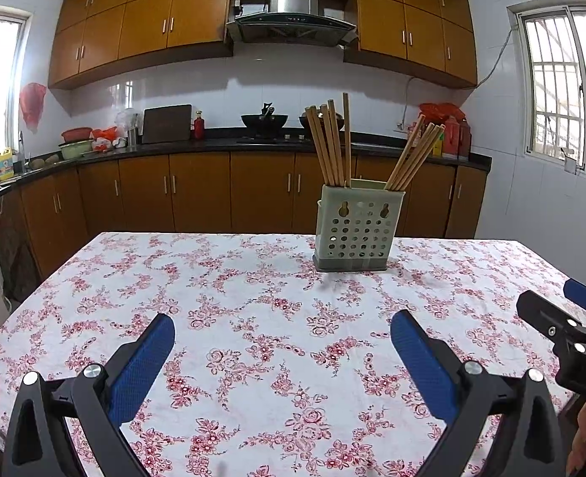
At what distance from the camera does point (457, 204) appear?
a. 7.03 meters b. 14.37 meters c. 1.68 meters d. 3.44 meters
c.
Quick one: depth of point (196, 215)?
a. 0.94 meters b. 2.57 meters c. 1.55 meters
c.
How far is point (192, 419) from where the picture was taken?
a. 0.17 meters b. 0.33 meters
a.
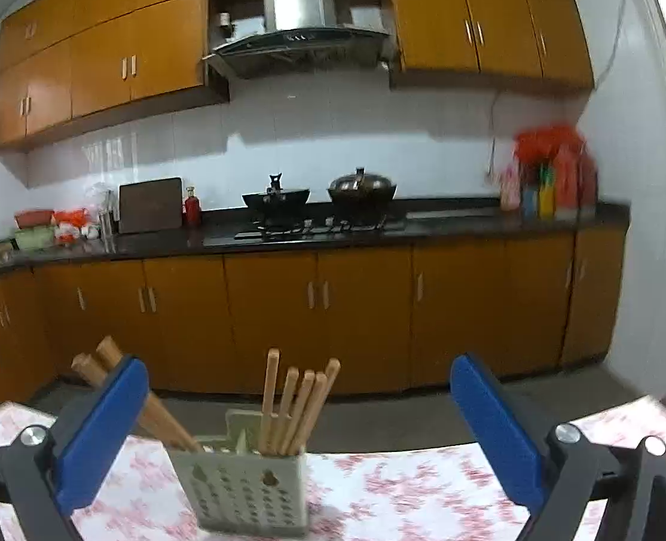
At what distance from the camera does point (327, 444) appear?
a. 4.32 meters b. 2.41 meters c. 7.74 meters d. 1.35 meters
d.
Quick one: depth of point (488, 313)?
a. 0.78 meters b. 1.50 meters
b.
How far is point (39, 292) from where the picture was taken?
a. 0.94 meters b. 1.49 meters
b.
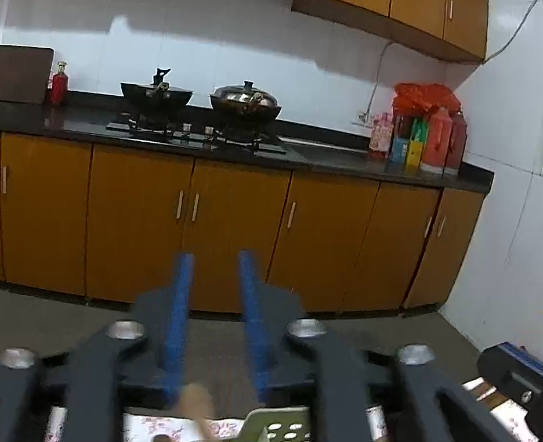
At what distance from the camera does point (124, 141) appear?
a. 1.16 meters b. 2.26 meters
a.
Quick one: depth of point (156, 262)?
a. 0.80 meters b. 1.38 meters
b.
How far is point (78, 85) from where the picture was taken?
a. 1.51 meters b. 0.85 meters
a.
